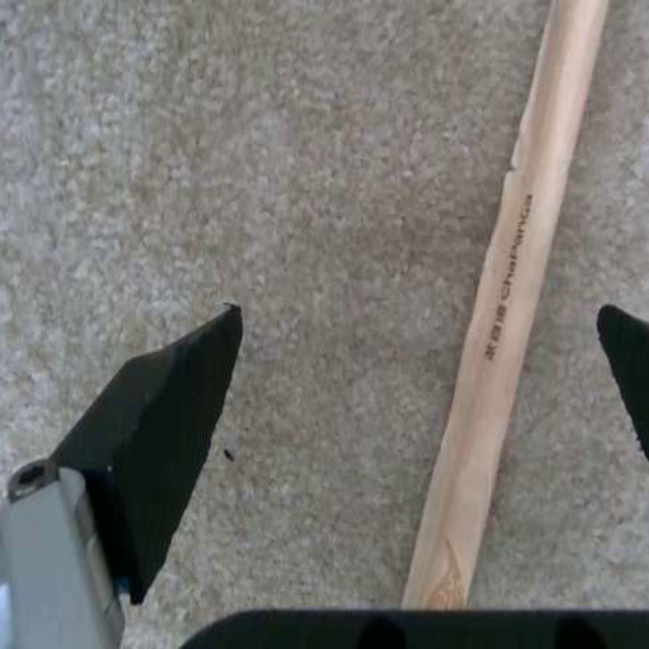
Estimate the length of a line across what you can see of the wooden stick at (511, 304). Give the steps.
Actual size ≈ 1.8 cm
Opposite edges: (476, 296), (536, 311)
Size in the image = √((536 − 476)² + (311 − 296)²) = 62 px
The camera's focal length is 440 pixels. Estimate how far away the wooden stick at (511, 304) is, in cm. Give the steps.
Depth = focal length × actual size / size in the image = 440 × 1.8 / 62 = 12.8 cm
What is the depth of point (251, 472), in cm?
14.4
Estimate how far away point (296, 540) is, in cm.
14.6
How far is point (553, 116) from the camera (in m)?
0.124
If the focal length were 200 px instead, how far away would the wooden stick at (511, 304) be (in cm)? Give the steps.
Depth = focal length × actual size / size in the image = 200 × 1.8 / 62 = 5.8 cm
